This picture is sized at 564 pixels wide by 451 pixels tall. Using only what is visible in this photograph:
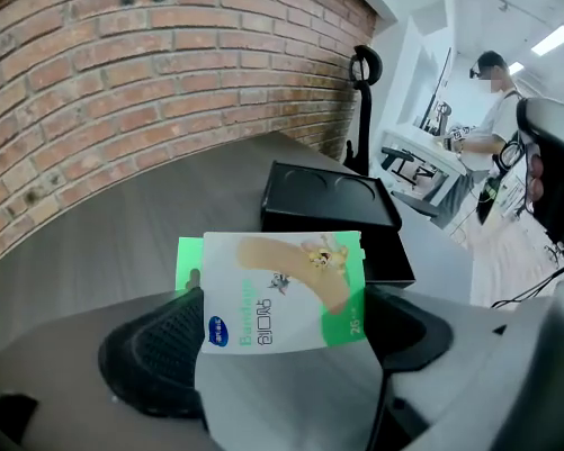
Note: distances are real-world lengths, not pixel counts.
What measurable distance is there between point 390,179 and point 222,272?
1035 millimetres

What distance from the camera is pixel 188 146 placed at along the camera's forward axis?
1.484 ft

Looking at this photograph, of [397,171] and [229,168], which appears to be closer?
[229,168]

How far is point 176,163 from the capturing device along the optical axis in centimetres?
43.7

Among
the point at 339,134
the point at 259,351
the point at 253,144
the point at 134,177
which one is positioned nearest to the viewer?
the point at 259,351

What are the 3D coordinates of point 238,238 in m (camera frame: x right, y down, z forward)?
(-0.023, 0.007, 0.089)

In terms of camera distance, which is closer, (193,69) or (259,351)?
(259,351)

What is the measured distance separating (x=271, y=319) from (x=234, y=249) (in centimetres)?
4.0

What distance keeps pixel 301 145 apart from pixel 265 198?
41.5 centimetres

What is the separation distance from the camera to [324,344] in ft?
0.259

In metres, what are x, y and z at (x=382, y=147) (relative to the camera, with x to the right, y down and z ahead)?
(0.686, -0.515, 0.969)

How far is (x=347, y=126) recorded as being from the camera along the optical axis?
100.0 cm

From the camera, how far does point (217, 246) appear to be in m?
0.087

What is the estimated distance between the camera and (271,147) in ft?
1.768

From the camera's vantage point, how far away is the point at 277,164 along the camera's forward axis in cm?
33.2

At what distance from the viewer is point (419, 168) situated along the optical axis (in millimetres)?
2068

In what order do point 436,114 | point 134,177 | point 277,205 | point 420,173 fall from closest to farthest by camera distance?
1. point 277,205
2. point 134,177
3. point 436,114
4. point 420,173

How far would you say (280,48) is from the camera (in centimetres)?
39.2

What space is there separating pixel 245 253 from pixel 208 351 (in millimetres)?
55

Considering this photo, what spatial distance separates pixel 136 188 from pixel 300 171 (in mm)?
417

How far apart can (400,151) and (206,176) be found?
1.209m

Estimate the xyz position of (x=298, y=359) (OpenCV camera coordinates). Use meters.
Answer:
(0.021, 0.182, 0.203)

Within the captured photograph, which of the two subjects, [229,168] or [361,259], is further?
[229,168]
